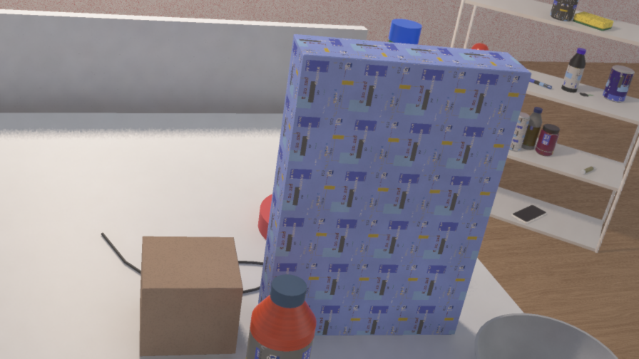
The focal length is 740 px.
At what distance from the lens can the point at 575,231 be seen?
2715 millimetres

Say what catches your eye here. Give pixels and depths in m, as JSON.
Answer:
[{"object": "bottle", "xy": [282, 323], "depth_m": 0.622}, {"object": "box", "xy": [189, 295], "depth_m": 0.672}]

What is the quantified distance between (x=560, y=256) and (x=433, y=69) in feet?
6.88

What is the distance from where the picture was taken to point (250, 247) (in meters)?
0.88

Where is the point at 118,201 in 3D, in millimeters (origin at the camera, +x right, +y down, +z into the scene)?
(-252, 28, 928)

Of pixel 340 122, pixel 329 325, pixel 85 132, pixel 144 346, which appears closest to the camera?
pixel 340 122

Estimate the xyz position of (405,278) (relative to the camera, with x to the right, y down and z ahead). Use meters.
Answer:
(0.086, 0.099, 0.742)

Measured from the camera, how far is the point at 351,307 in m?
0.75

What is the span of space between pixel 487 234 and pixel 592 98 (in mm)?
587

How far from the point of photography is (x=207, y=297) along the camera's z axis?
0.68m

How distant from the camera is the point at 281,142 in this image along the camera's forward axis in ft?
2.27

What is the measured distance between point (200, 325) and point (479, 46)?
7.259ft

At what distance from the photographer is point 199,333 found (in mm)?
696

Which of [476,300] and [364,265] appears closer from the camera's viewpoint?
[364,265]

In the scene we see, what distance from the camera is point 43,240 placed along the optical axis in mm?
835

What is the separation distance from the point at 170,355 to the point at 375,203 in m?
0.24

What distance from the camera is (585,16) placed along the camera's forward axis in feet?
7.90
